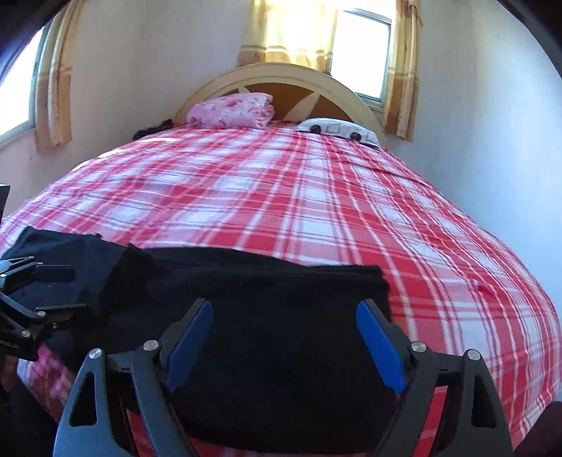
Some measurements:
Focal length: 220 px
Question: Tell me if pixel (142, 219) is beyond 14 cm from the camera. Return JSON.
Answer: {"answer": true}

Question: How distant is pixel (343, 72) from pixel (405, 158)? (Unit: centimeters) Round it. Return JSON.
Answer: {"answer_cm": 92}

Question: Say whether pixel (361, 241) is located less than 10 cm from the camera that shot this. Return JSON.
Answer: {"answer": false}

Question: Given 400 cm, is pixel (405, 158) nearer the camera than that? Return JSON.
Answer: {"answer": true}

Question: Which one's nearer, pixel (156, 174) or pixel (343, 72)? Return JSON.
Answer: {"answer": "pixel (156, 174)"}

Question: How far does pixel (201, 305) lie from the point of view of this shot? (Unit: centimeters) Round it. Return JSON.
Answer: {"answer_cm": 10}

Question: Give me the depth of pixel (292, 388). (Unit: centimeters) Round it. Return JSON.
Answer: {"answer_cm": 12}

